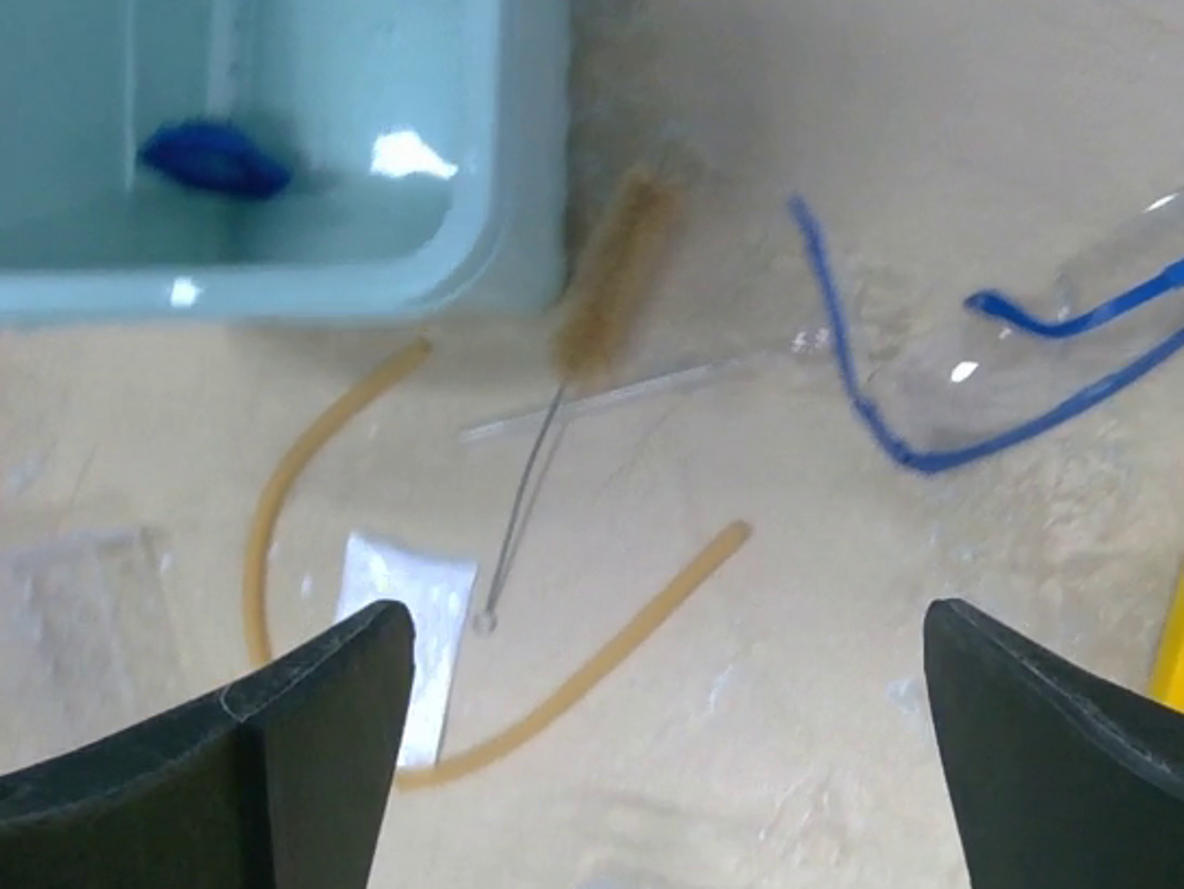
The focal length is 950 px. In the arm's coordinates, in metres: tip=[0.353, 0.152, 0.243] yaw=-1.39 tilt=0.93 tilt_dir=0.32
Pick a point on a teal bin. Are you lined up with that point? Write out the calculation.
Teal bin: at (5, 222)
Going straight down, the gripper lands at: (779, 570)
Gap right in the picture ≈ -0.257 m
Gap up in the picture ≈ 0.121 m
Picture right, in the arm's axes = (cos(yaw), sin(yaw)) = (cos(-1.39), sin(-1.39)) = (0.180, -0.984)
Picture up, in the arm's axes = (-sin(yaw), cos(yaw)) = (0.984, 0.180)
Move = gap right × picture right + gap up × picture up = -0.257 × (0.180, -0.984) + 0.121 × (0.984, 0.180) = (0.073, 0.275) m
New position = tip + move = (0.353, 0.152) + (0.073, 0.275) = (0.426, 0.427) m
Distance to move = √(0.073² + 0.275²) = 0.285 m
Lined up (within 0.02 m)? 0.285 ≥ 0.02, so no
